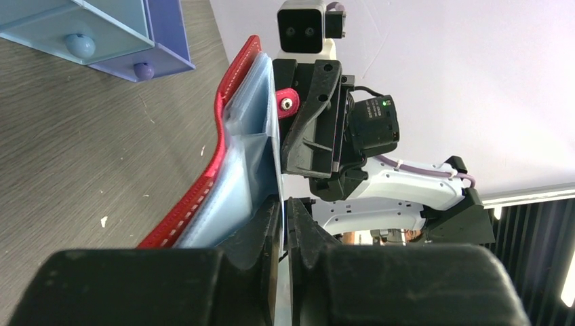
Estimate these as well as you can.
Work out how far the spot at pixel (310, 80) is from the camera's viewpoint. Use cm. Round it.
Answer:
about 25 centimeters
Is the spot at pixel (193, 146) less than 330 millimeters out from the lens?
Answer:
nope
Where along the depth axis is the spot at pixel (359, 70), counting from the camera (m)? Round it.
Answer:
about 0.71 meters
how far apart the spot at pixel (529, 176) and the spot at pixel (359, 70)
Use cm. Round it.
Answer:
about 59 centimeters
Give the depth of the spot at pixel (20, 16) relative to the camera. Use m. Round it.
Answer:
about 0.19 meters
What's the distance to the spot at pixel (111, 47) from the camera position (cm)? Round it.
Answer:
about 25 centimeters
